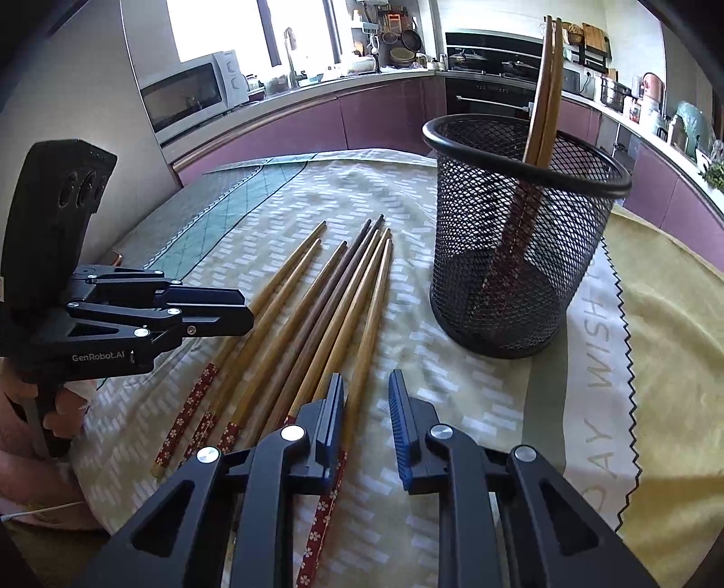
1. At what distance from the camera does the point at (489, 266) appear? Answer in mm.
95
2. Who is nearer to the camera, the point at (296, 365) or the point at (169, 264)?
point at (296, 365)
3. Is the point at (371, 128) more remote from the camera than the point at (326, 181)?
yes
